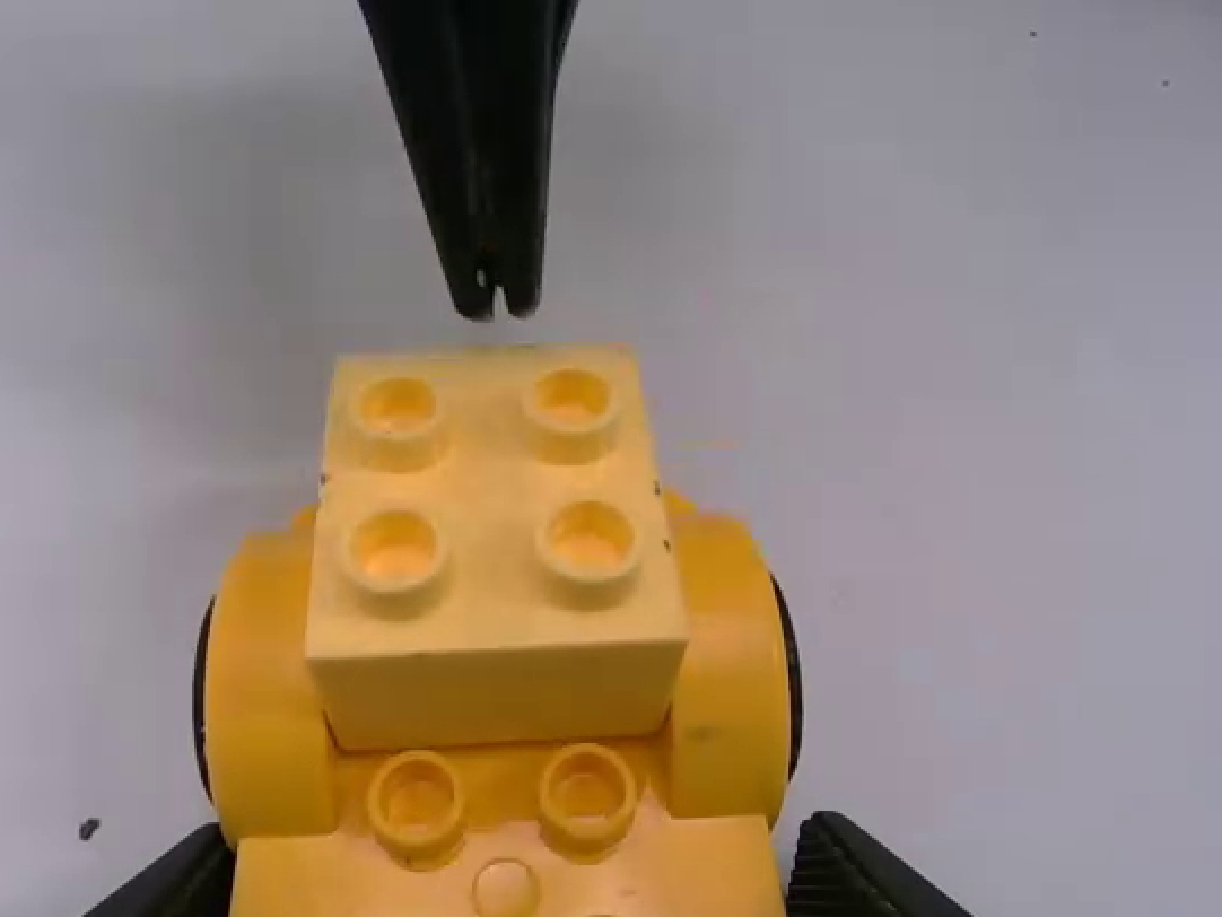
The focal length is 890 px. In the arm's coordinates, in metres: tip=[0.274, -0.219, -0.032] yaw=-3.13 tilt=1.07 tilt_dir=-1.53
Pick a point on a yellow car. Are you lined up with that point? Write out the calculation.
Yellow car: pixel (504, 843)
Where the gripper would land, going straight down: (523, 868)
Error right in the image ≈ 0.000 m
Error up in the image ≈ -0.002 m
Image right, in the arm's axes = (cos(yaw), sin(yaw)) = (cos(-3.13), sin(-3.13)) = (-1.000, -0.012)
Image up, in the arm's axes = (-sin(yaw), cos(yaw)) = (0.012, -1.000)
Move = error right × image right + error up × image up = 0.000 × (-1.000, -0.012) + (-0.002) × (0.012, -1.000) = (0.000, 0.002) m
New position = tip + move = (0.274, -0.219) + (0.000, 0.002) = (0.274, -0.217) m
Length of the move = √(0.000² + 0.002²) = 0.002 m
Lined up (within 0.02 m)? 0.002 < 0.02, so yes
